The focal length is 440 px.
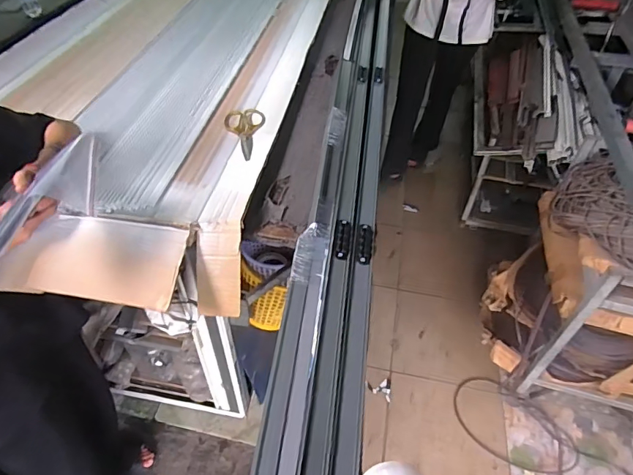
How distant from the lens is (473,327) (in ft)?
6.251

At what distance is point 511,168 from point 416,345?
909mm

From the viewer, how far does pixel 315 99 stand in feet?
3.516

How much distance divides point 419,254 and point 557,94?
2.856 feet

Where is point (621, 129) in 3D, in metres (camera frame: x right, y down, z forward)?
(0.890, -0.314, 1.365)

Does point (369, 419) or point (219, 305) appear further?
point (369, 419)

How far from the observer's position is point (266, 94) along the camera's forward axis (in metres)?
1.060

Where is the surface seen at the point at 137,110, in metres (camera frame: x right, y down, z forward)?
(-0.421, -0.296, 1.013)

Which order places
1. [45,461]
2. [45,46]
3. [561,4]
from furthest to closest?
[561,4] > [45,46] > [45,461]

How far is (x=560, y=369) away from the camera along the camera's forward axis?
149.0cm

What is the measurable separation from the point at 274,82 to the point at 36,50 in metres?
0.725

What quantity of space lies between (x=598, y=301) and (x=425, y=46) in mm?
1303

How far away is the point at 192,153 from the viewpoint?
900mm

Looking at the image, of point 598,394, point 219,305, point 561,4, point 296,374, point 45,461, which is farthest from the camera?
point 561,4

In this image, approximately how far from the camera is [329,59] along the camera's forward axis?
1205mm

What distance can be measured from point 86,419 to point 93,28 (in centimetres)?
117.5

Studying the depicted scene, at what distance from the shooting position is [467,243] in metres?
2.248

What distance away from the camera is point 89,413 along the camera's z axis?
1065 millimetres

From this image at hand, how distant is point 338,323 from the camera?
554 mm

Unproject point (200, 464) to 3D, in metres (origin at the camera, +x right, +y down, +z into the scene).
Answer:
(-0.388, 0.756, 1.430)

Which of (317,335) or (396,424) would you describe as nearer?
(317,335)

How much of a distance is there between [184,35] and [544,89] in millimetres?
1395
